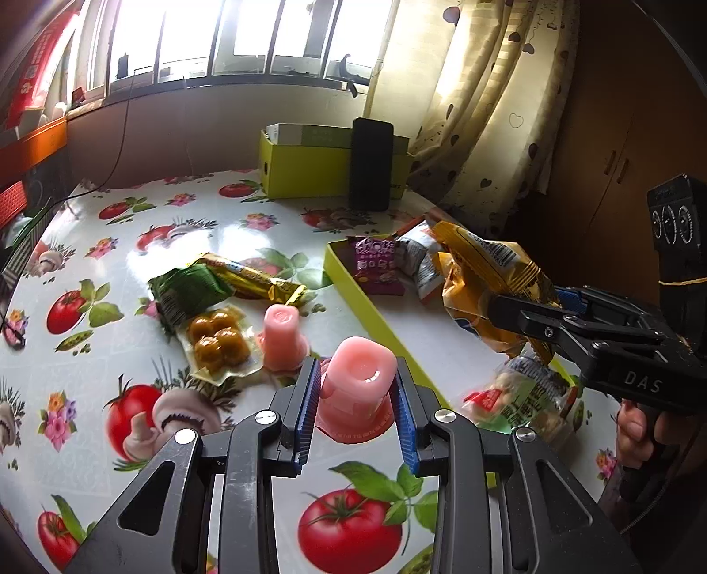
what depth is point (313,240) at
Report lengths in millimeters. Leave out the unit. 350
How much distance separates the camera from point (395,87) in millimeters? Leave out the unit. 489
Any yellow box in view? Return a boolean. true
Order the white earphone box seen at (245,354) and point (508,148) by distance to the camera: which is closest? not in the image
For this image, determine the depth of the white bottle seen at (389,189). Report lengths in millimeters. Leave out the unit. no white bottle in view
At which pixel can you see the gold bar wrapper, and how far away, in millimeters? (256,278), 247 mm
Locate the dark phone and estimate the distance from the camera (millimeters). (371,164), 416 mm
